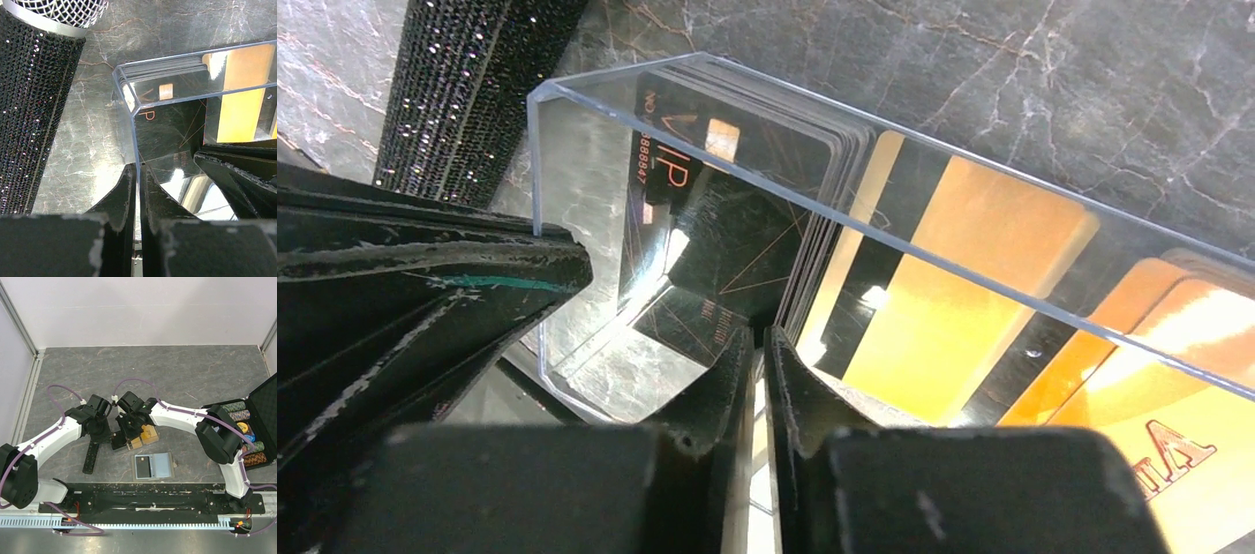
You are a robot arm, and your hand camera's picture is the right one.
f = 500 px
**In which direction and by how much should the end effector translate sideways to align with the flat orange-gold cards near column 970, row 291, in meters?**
0.060 meters to the right

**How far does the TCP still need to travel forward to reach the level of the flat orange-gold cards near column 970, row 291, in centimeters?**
0.6 centimeters

